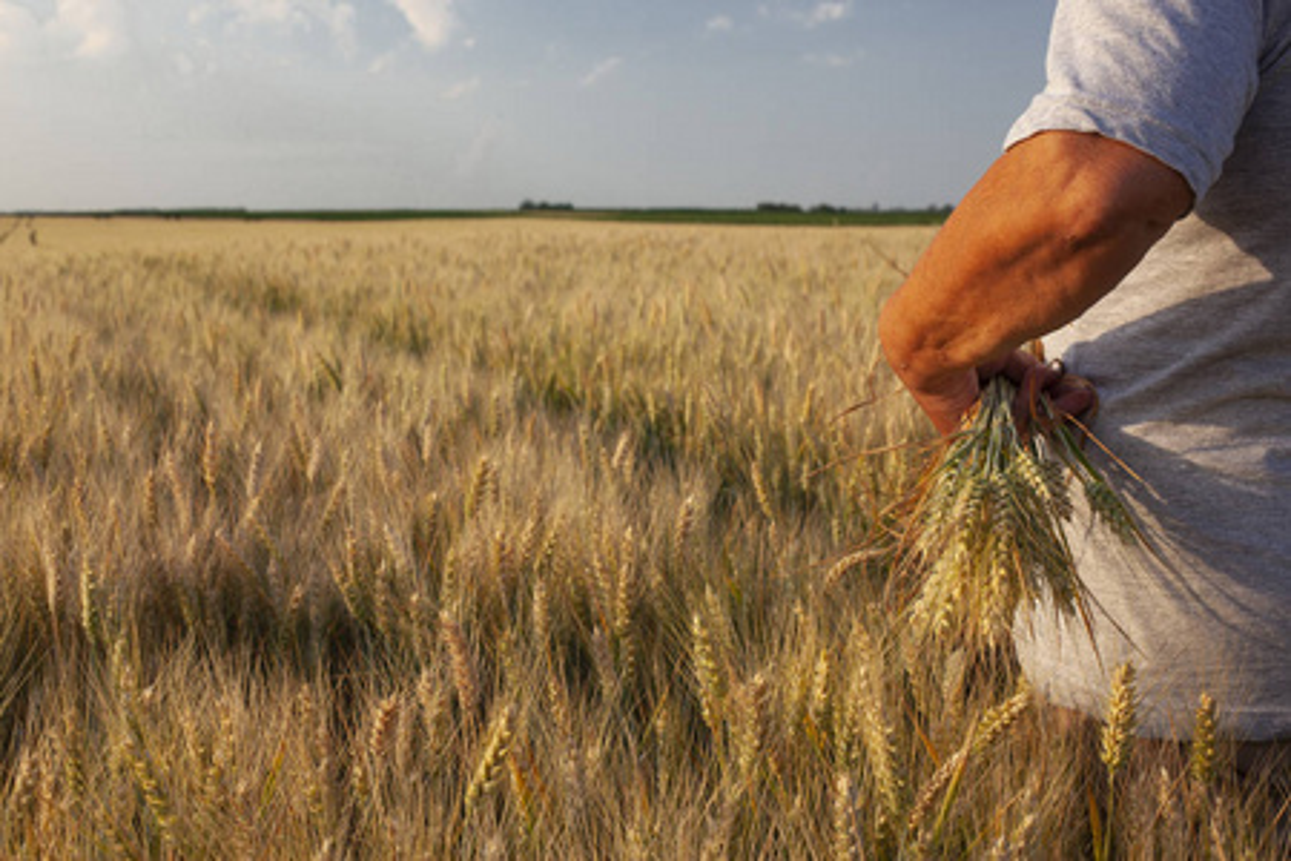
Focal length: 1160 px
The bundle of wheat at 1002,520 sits 0.925 m from the camera.
